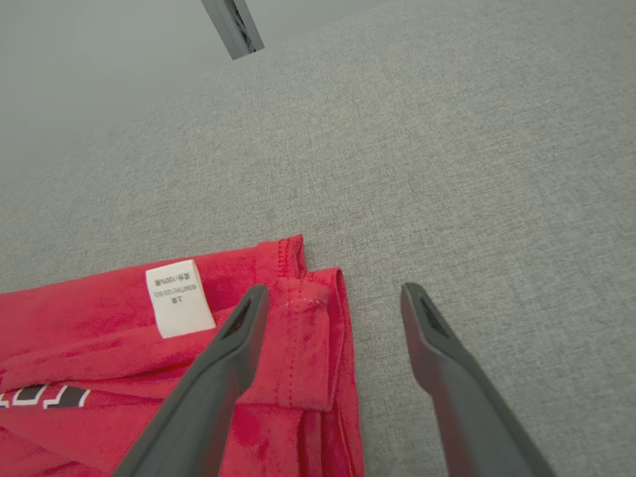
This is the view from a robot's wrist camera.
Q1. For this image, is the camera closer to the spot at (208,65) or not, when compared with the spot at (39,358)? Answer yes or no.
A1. No.

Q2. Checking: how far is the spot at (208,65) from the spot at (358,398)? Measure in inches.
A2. 26.7

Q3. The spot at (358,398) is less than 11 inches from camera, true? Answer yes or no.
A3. Yes.

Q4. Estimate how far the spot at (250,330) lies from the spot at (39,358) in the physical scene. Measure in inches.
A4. 6.2

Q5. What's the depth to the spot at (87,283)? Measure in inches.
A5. 7.1

